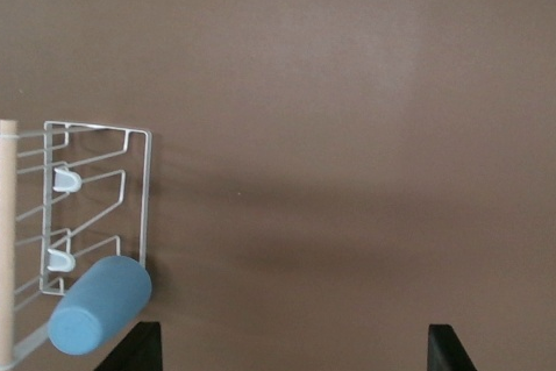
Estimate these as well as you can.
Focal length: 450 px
1. Move the end effector until it points at the wooden dowel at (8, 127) — how far in each direction, sideways and vertical? Give it in mm. Return JSON. Positive means right and up.
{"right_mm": -273, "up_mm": 71}
2. How far away along the pointing direction is the wooden dowel from the gripper fingertips? Give it in mm. Return JSON.
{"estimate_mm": 241}
3. How far is it, along the gripper's heading, from the fingertips to the rack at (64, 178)? Give it in mm. Return JSON.
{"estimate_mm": 259}
4. Estimate the sideways and vertical offset of the rack from the gripper's line of sight. Give it in mm. Return JSON. Use signs: + is right and up.
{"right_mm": -236, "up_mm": 23}
